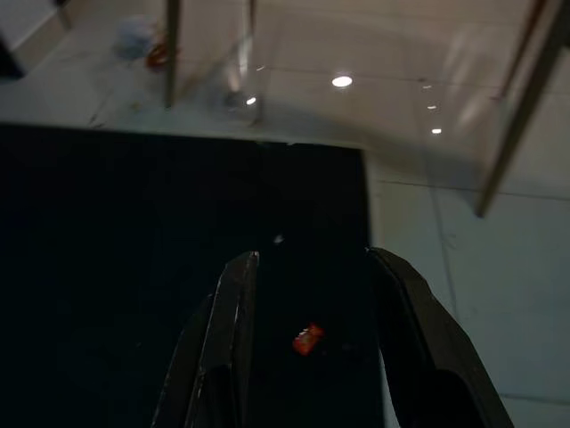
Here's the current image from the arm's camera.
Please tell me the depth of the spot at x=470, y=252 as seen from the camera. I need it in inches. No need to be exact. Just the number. 35
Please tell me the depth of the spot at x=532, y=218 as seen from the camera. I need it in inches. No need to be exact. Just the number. 38
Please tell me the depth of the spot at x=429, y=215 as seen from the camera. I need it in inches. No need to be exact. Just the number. 38
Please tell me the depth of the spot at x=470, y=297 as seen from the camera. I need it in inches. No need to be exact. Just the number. 33
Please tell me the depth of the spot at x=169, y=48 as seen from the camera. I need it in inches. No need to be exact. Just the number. 41
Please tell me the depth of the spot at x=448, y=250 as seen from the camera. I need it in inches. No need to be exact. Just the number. 36
